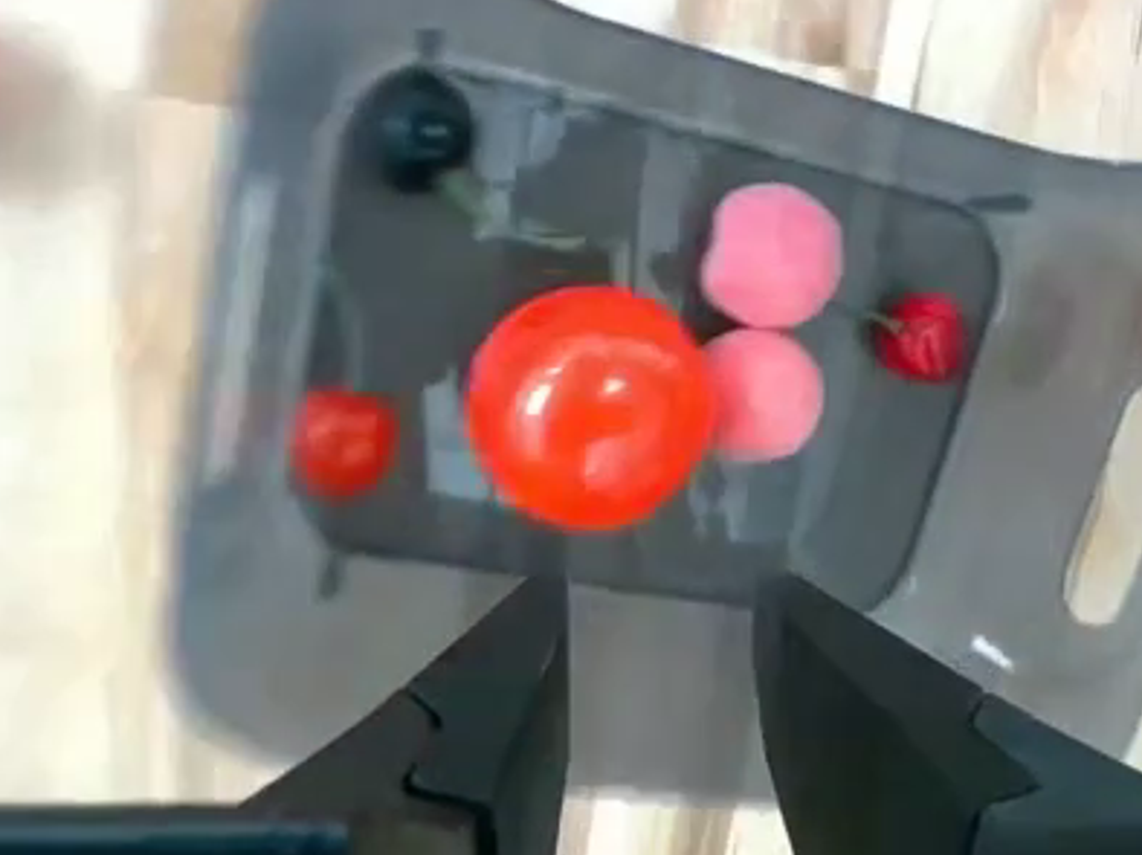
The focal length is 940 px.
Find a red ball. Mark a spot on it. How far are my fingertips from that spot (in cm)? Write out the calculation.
Where the fingertips would meet: at (679, 622), depth ≈ 11.0 cm
Red ball: at (586, 410), depth ≈ 19.6 cm
Ahead = object depth - fingertip depth = 19.6 - 11.0 = 8.6 cm
Right of the fingertips ≈ -1.1 cm
Down from the fingertips ≈ -2.9 cm
Distance = sqrt(ahead^2 + right^2 + down^2) = sqrt(8.6^2 + (-1.1)^2 + (-2.9)^2) = 9.1 cm
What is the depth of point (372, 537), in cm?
24.0
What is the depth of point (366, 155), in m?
0.216
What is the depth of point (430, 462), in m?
0.238
